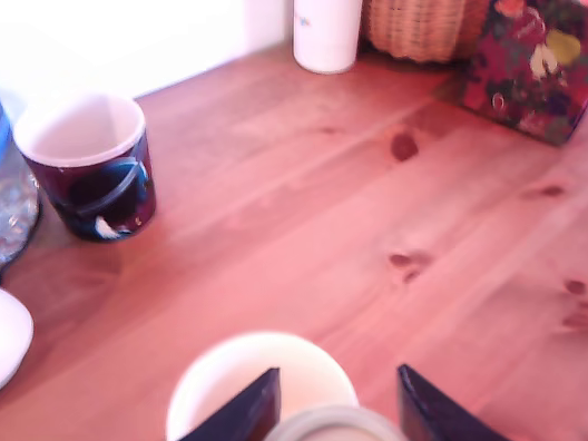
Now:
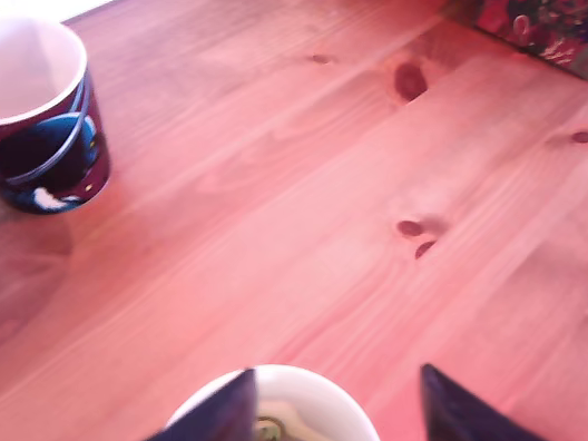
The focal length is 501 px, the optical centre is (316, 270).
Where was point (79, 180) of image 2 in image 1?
[132, 215]
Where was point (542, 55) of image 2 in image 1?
[518, 126]
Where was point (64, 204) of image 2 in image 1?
[118, 234]
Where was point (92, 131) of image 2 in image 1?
[145, 177]
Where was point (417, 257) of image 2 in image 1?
[405, 282]
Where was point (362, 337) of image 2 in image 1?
[356, 344]
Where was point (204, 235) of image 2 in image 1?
[228, 261]
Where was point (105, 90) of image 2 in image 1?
[156, 151]
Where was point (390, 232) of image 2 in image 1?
[382, 262]
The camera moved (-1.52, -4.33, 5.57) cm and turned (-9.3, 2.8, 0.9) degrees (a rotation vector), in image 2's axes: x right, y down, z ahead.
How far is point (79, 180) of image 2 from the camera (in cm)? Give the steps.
In image 1: (132, 215)
Lens distortion: small
Corrected for the turn = (132, 215) rotated by (9.3, -2.8, -0.9) degrees = (96, 132)
Disparity in y = 132 - 180 = -48 px
Pixels from centre = 132 - 270 = -138 px
Depth = (focal length × move down - pixels from centre × move ahead) / disparity = (501 × (-4.33) - (-138) × 5.57) / (-48) = (-2169.33 - (-768.66)) / (-48) = -1400.67 / (-48) = 29.2 cm
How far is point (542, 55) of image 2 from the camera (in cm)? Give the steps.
In image 1: (518, 126)
Lens distortion: small
Corrected for the turn = (518, 126) rotated by (9.3, -2.8, -0.9) degrees = (499, 33)
Disparity in x = 499 - 542 = -43 px
Pixels from centre = 499 - 316 = 183 px
Depth = (focal length × move right - pixels from centre × move ahead) / disparity = (501 × (-1.52) - 183 × 5.57) / (-43) = (-761.52 - 1019.31) / (-43) = -1780.83 / (-43) = 41.4 cm
